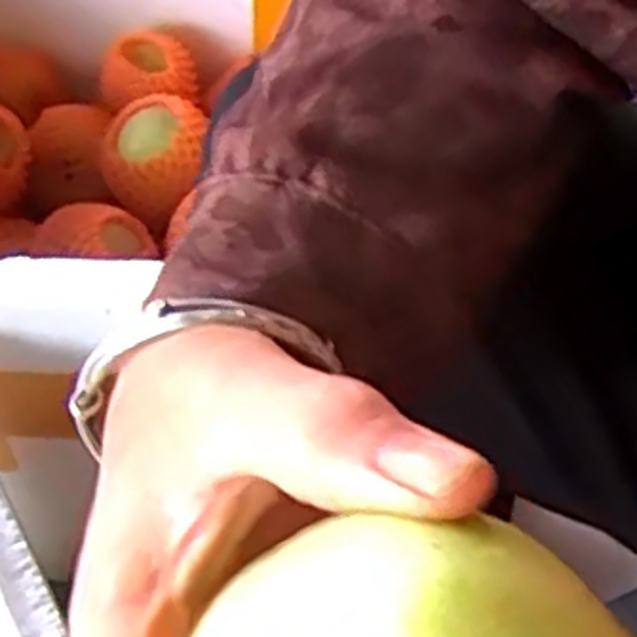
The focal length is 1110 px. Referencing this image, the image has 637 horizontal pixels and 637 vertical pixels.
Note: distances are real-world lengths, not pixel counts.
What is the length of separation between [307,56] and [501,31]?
0.055 meters

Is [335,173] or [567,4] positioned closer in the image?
[335,173]

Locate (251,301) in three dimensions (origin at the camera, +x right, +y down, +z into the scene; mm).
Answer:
(-15, -4, 255)

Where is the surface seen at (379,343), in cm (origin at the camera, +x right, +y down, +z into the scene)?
(1.6, 0.6, 29.0)

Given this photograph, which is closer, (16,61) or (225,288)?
(225,288)

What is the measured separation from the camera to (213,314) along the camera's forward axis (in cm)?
24.7

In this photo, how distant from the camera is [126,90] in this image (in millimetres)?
809

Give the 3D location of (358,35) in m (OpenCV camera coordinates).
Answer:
(0.010, -0.075, 0.300)

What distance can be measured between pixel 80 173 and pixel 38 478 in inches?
9.46

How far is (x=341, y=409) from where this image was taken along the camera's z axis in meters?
0.179

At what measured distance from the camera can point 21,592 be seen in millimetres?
438

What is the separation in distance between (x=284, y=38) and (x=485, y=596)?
204 millimetres

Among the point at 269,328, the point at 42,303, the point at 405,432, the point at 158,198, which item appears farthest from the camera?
the point at 158,198

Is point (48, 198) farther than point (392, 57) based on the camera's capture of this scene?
Yes

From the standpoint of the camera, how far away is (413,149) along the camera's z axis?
29.4cm

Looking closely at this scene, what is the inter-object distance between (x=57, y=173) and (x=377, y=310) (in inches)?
21.52

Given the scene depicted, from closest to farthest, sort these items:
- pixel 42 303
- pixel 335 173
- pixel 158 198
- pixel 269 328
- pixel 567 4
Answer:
pixel 269 328, pixel 335 173, pixel 567 4, pixel 42 303, pixel 158 198

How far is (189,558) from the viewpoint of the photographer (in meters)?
0.204

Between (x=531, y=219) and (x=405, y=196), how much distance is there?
55 millimetres

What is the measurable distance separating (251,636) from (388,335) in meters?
0.134

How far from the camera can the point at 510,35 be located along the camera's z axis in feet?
1.024

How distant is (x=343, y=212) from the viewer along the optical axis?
27.2cm

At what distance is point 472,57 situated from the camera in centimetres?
30.8
